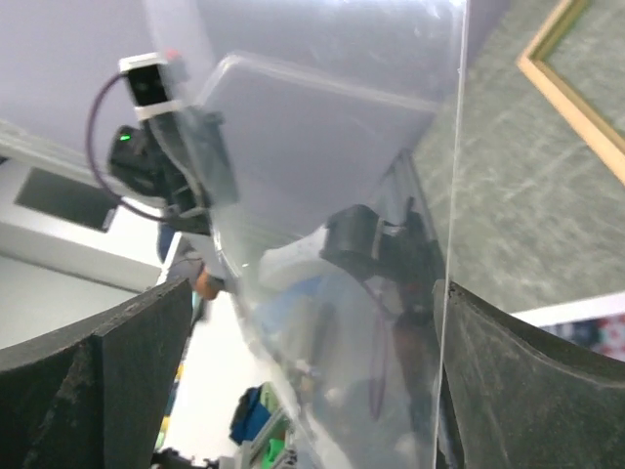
Q: What is the distance between the camera and pixel (205,423)?
A: Roughly 271.2 centimeters.
Q: How far is pixel (53,280) from me, looking through this camera?
A: Roughly 328.2 centimeters.
Q: Does pixel (4,412) lie farther from the camera than pixel (530,71)?
A: No.
Q: Which is closer to where the photo was taken from, pixel (60,55) or pixel (562,353)?
A: Pixel (562,353).
Q: How far apart, point to point, are pixel (22,325) and pixel (53,280)?
A: Roughly 38.5 centimeters.
Q: Tell me the distance from the viewpoint to pixel (22,325).
A: Roughly 303.5 centimeters.
Q: How far is pixel (562,353) away from pixel (205,423)?
A: Roughly 297.3 centimeters.
